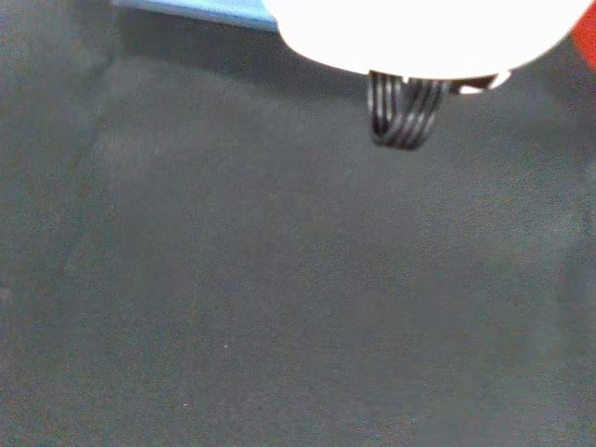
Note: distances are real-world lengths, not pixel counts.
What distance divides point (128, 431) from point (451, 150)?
7.43 inches

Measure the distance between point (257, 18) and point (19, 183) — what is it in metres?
0.129

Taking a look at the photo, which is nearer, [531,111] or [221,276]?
[221,276]

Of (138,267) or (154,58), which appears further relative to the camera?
(154,58)

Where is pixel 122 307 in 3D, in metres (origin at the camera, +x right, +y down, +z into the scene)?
(-0.076, 0.036, 0.244)

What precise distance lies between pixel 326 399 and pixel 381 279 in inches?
2.24

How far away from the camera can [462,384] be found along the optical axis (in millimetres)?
245

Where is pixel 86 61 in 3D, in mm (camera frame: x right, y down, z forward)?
(-101, -77, 271)

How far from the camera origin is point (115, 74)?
0.886 feet

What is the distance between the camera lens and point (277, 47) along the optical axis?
0.915ft

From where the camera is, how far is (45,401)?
0.763 ft

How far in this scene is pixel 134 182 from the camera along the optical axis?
0.258 metres

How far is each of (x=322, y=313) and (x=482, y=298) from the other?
0.072m

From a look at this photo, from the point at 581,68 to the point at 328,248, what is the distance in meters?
0.159

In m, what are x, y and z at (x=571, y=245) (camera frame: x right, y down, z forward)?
(0.124, 0.010, 0.264)

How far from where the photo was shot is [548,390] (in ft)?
0.808

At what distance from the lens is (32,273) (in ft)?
0.805

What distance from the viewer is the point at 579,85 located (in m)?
0.285

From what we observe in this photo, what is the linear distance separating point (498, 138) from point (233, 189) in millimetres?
129

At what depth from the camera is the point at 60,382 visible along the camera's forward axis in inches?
9.25
